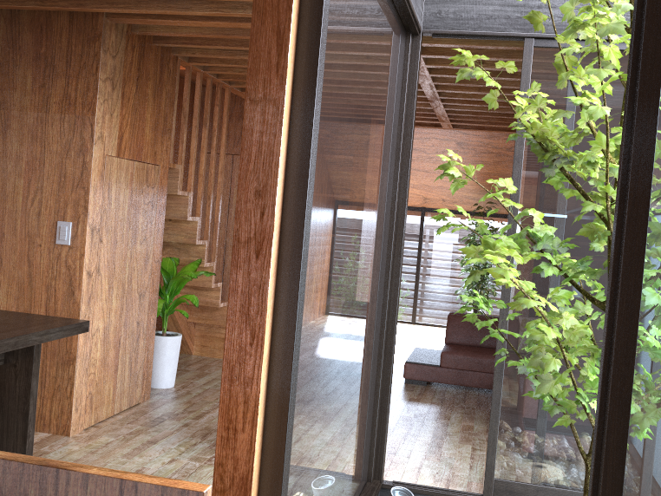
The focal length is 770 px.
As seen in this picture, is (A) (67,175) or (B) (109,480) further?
(A) (67,175)

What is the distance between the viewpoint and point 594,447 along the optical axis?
68.7 inches

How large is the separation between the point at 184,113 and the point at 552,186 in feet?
9.16

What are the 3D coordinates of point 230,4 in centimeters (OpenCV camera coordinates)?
(-50, -122, 383)

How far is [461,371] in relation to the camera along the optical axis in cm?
628

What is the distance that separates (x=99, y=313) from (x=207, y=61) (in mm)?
1913

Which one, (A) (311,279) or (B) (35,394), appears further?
(B) (35,394)

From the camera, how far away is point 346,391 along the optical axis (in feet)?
10.0

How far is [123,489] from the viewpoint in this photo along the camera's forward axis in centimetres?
107

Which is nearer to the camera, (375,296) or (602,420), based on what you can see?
(602,420)

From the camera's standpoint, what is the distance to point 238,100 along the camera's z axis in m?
7.51

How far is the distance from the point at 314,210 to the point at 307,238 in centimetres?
36

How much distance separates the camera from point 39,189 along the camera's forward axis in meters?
4.26

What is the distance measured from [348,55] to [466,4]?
151 cm

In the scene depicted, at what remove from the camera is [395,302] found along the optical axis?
386 centimetres

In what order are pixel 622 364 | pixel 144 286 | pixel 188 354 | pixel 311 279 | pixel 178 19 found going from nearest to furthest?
pixel 622 364
pixel 311 279
pixel 178 19
pixel 144 286
pixel 188 354

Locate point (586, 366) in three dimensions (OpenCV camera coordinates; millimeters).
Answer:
(852, 393, 2554)

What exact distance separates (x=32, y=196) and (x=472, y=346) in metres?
3.89

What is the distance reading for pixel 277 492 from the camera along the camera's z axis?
6.20 feet

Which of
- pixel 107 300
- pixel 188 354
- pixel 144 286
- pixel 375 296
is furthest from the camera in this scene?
pixel 188 354

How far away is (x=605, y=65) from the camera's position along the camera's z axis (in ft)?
9.01

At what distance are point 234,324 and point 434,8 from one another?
250 centimetres

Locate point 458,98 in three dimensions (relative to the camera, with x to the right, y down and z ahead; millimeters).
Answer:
(961, -1124, 5747)
